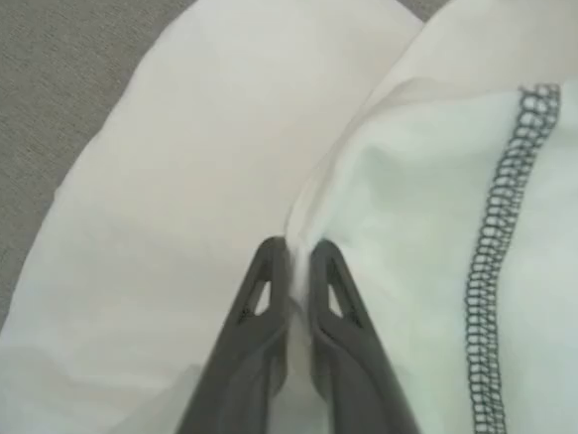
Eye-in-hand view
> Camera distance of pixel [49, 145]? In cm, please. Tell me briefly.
The estimated depth of pixel [49, 145] from the camera is 22.0 centimeters.
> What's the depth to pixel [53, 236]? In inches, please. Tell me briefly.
The camera sees pixel [53, 236] at a depth of 8.0 inches.
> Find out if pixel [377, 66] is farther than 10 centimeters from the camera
Yep.
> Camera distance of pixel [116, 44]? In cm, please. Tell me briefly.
Pixel [116, 44] sits 22.4 centimeters from the camera.
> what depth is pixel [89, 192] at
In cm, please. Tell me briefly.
The distance from the camera to pixel [89, 192] is 20.5 centimeters.
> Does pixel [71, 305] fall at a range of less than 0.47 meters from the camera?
Yep.
